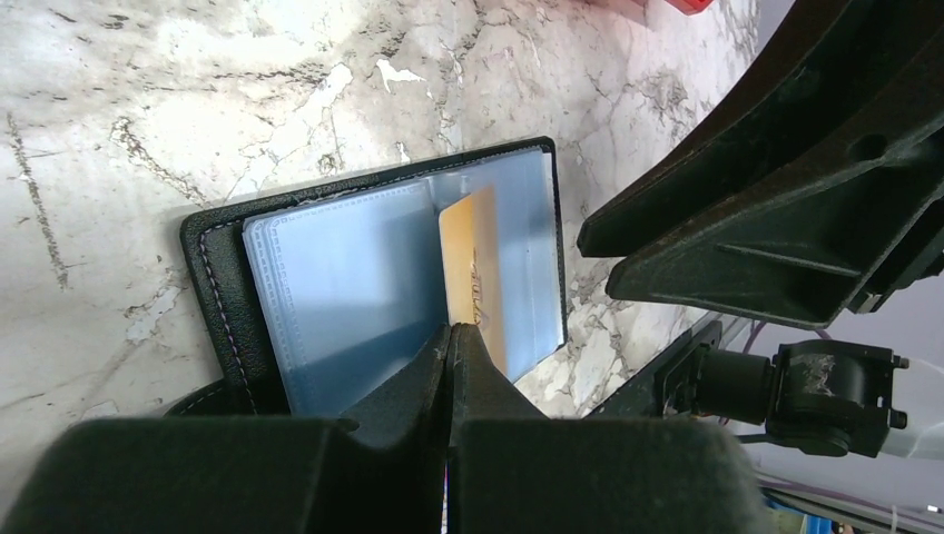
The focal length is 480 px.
### Please report the distance between the fingertips and the card holder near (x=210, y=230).
It measures 72 mm.

### Give me the side offset to the tan credit card, measured from the fingertips.
From here, 4 mm right.

### How far ahead along the tool axis is the tan credit card from the TCP?
36 mm from the fingertips.

